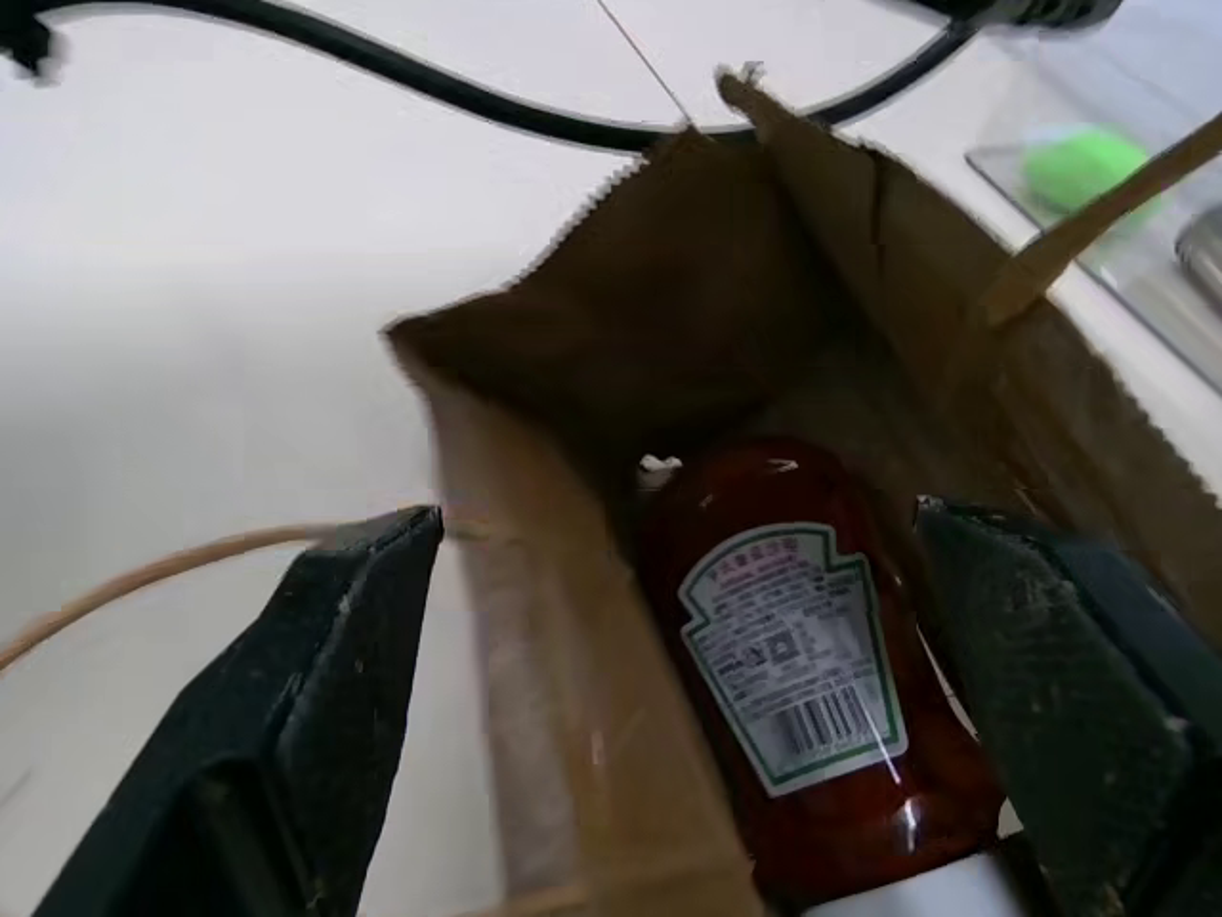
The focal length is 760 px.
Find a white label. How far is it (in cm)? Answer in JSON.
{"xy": [783, 635], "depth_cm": 17.0}
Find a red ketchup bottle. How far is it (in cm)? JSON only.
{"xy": [863, 788], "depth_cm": 15.3}
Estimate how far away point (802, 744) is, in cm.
16.1
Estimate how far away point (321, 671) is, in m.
0.063
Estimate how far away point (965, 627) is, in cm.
9.1
